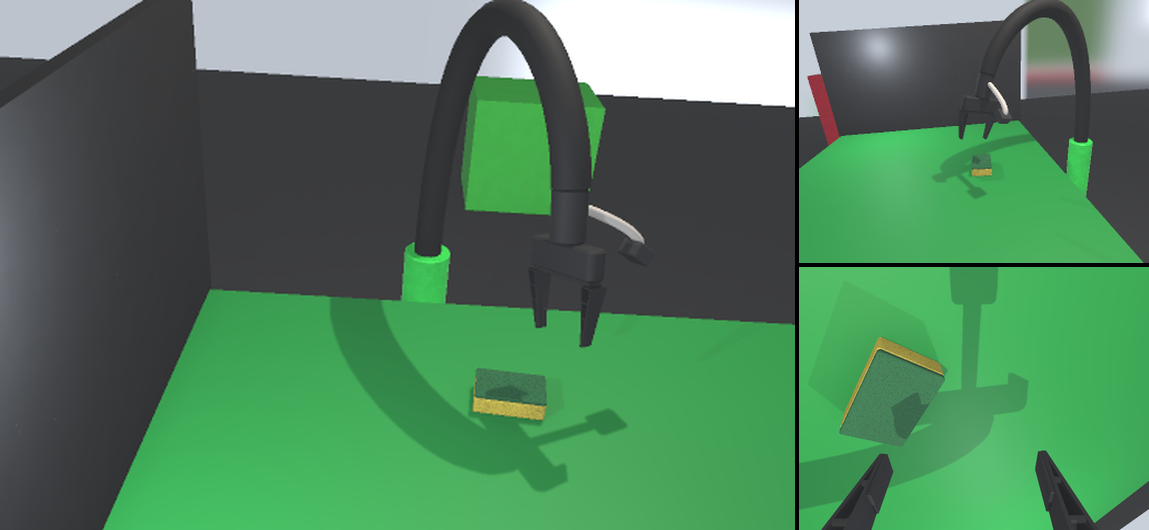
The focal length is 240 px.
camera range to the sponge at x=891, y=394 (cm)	23
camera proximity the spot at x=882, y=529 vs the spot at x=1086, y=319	spot at x=1086, y=319
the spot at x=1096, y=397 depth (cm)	37
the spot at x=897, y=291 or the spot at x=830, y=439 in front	spot at x=897, y=291
